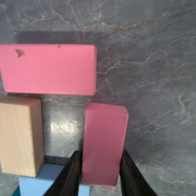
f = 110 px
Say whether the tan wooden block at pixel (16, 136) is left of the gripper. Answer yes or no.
Yes.
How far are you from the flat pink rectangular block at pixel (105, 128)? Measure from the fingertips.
36 mm.
